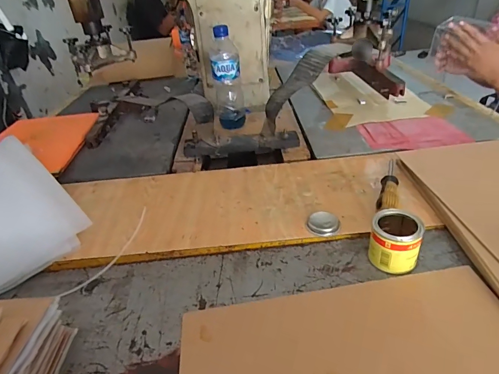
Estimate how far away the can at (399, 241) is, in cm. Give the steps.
Edge pixels: (396, 208), (396, 275)
True span ≈ 8.1 cm
Span in pixels = 275 - 208 = 67 px
Focal length ≈ 340 px
Depth = focal length * true span / span in pixels = 340 * 8.1 / 67 = 41.1 cm
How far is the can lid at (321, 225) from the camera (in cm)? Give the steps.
Edge pixels: (306, 223), (340, 223)
True span ≈ 4.8 cm
Span in pixels = 340 - 306 = 34 px
Depth = focal length * true span / span in pixels = 340 * 4.8 / 34 = 48.0 cm
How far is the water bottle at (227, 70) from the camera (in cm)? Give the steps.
Edge pixels: (220, 24), (233, 129)
True span ≈ 24.0 cm
Span in pixels = sqrt((233 - 220)^2 + (129 - 24)^2) = 106 px
Depth = focal length * true span / span in pixels = 340 * 24.0 / 106 = 77.0 cm
